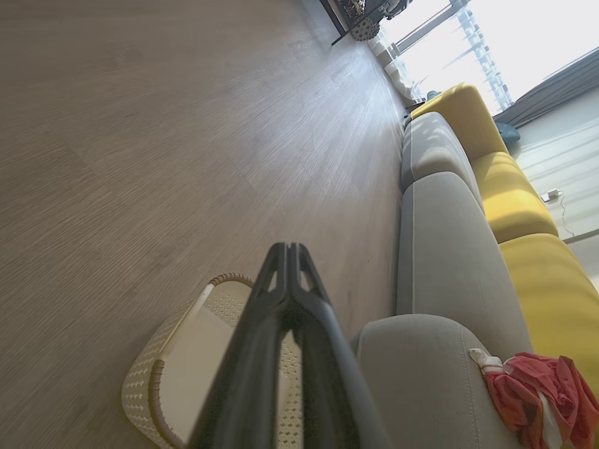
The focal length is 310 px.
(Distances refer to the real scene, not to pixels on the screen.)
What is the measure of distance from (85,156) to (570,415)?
924mm

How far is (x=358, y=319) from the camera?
0.983 metres

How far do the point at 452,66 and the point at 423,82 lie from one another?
33.5cm

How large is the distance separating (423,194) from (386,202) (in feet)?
0.652

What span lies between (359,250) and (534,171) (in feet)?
7.994

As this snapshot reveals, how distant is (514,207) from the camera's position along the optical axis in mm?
1968

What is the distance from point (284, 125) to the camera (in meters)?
1.118

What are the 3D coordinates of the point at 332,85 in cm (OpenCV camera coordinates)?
(19.0, -81.7, 175.2)

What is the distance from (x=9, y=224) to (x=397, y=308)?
1.118 meters

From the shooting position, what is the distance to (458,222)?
130.2 cm

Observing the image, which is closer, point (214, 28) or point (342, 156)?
point (214, 28)

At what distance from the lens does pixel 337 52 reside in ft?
7.183

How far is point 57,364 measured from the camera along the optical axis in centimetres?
38.8

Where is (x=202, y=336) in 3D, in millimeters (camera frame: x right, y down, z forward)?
(-157, 181, 494)

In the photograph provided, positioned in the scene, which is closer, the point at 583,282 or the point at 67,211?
the point at 67,211

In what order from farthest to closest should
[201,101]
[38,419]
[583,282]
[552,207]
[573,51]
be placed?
[573,51], [552,207], [583,282], [201,101], [38,419]

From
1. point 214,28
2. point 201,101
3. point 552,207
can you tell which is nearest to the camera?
point 201,101

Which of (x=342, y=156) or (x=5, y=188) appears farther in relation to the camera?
(x=342, y=156)

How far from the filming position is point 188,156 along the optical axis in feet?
2.291

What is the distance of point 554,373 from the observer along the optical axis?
549 mm

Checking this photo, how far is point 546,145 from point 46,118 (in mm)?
3706

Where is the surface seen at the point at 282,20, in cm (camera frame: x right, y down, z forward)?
(-8.8, -107.8, 155.4)

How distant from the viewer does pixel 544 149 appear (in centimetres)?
282.4
